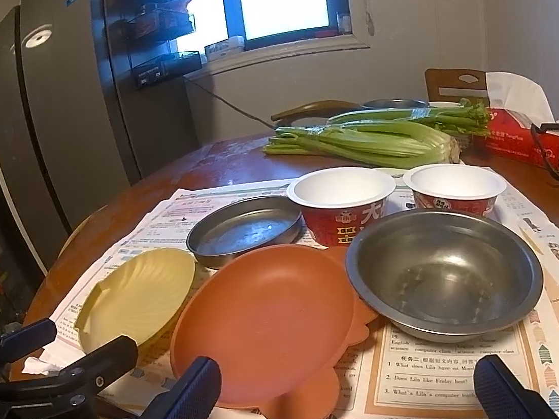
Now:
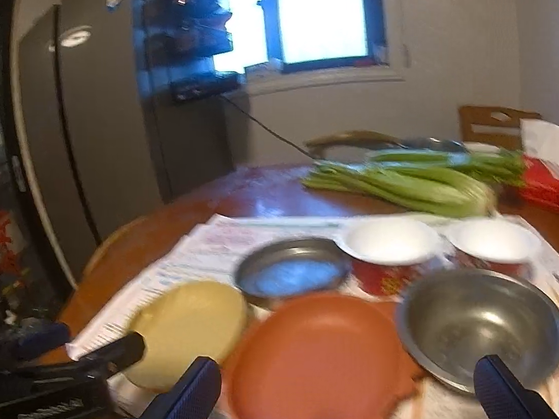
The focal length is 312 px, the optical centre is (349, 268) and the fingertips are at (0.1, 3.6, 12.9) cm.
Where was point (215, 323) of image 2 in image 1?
[167, 289]
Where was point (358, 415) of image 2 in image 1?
[306, 368]
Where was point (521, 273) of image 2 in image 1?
[486, 213]
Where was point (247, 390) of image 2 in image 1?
[190, 352]
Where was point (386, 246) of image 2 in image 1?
[336, 192]
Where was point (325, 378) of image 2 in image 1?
[274, 333]
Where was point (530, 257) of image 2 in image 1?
[497, 200]
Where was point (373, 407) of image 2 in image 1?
[323, 359]
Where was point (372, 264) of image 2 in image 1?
[322, 210]
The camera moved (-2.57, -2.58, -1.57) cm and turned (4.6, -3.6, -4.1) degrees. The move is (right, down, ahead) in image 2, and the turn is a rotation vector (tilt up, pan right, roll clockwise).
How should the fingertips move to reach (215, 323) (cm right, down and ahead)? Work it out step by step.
Same point in image 1: (167, 289)
Lens distortion: too large to triangulate
Estimated depth ~ 29.6 cm
Right of the camera ~ -13.8 cm
Down from the camera ~ 5.6 cm
From the fingertips = (right, down, depth) - fingertips = (-13.8, 5.6, 29.6) - (0.1, 3.6, 12.9) = (-13.9, 2.0, 16.7) cm
Would closing now pinch that exact spot? no
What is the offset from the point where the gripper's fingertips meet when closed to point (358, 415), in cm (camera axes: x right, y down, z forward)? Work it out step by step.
Same point in image 1: (306, 368)
Lens distortion: significant, but it mostly cancels in the depth
With the camera's turn undone = (306, 368) rotated by (-4.6, 3.6, 4.1) degrees = (317, 393)
Disparity in x = 317 - 358 = -41 px
Pixels from centre = 317 - 349 = -32 px
Depth = (focal length * move right - pixels from centre * move ahead) / disparity = (312 * (-2.57) - (-32) * (-1.57)) / (-41) = (-801.84 - 50.24) / (-41) = -852.08 / (-41) = 20.8 cm
Right of the camera ~ 0.6 cm
Down from the camera ~ 10.6 cm
From the fingertips = (right, down, depth) - fingertips = (0.6, 10.6, 20.8) - (0.1, 3.6, 12.9) = (0.5, 7.0, 7.9) cm
Would closing now pinch that exact spot? no
